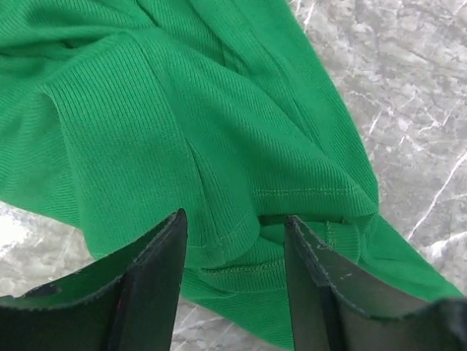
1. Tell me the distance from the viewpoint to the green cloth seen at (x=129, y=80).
14.4 cm.
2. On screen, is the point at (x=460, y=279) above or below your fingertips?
Below.
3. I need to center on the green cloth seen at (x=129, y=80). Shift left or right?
Left.
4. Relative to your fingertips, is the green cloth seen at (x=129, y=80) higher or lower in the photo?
Higher.
